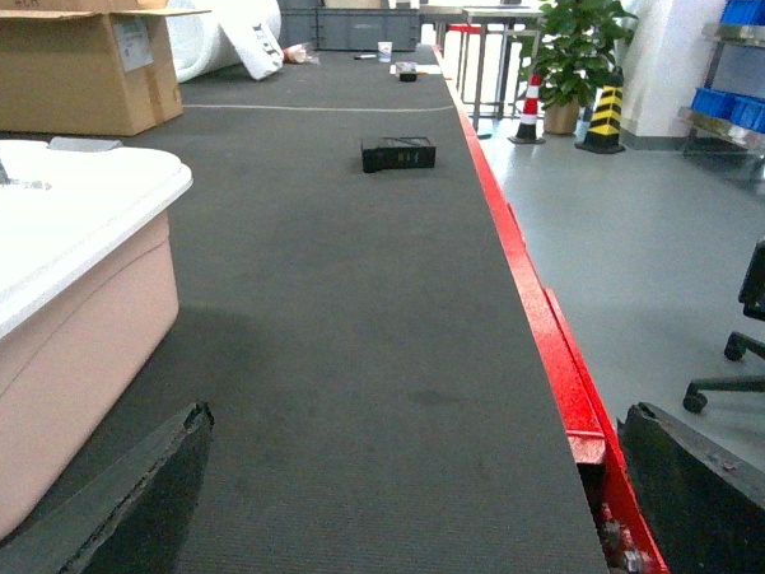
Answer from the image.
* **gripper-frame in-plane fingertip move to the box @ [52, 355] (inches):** 7.9 to the left and 4.4 down
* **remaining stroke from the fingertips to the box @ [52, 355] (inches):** 6.8
